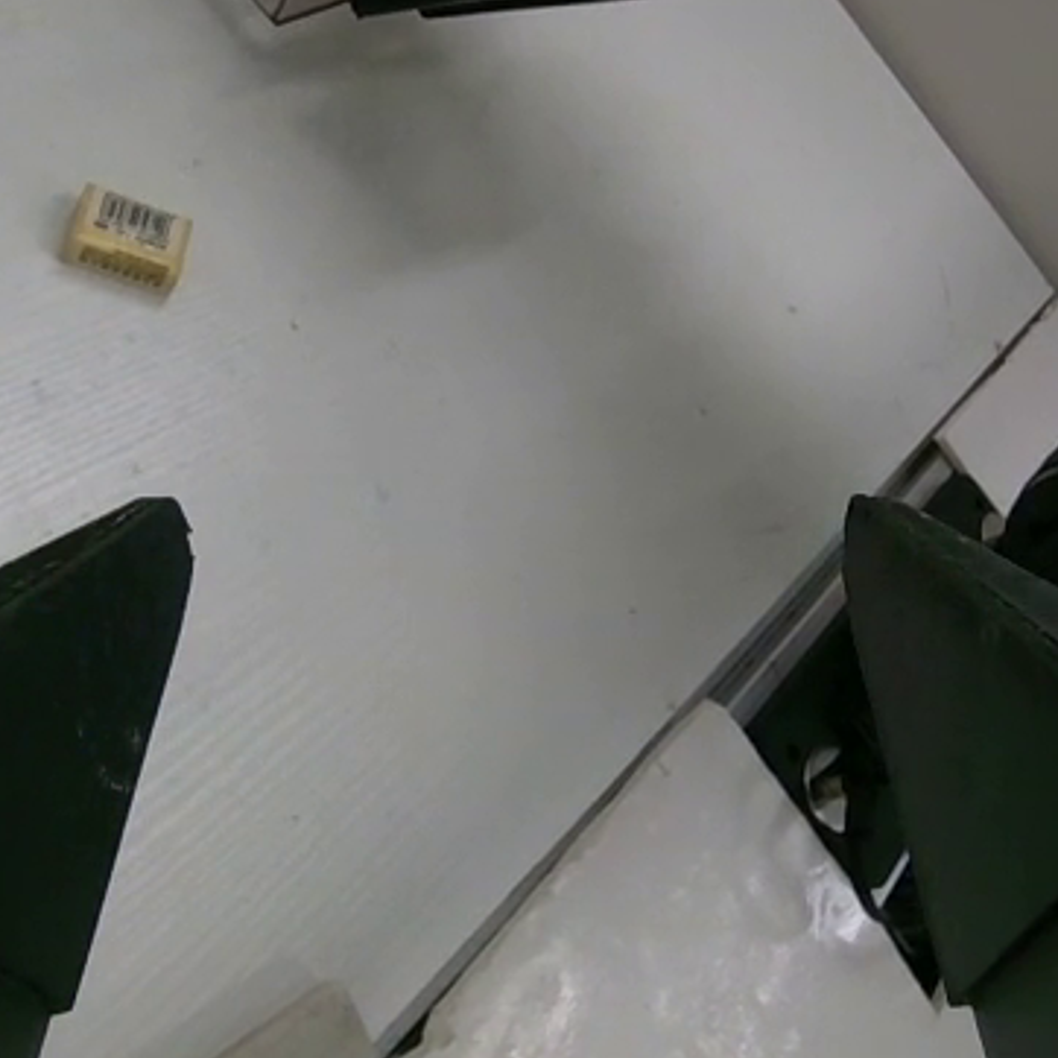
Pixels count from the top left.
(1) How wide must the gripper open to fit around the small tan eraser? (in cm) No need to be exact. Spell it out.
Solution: two centimetres
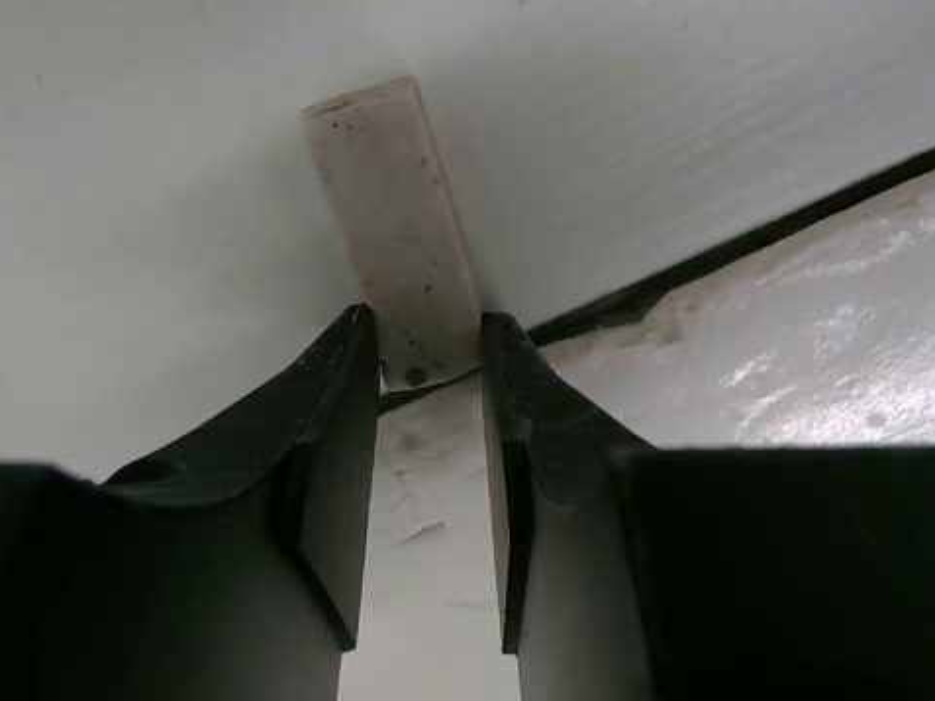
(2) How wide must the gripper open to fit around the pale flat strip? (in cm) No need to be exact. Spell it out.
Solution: two centimetres
